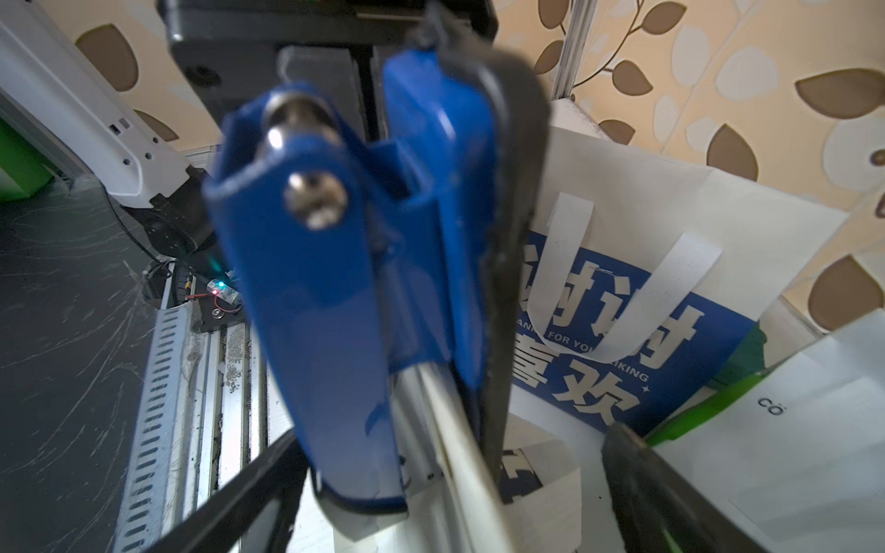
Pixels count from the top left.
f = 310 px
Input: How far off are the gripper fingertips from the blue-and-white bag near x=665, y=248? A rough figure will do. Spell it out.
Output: Twenty centimetres
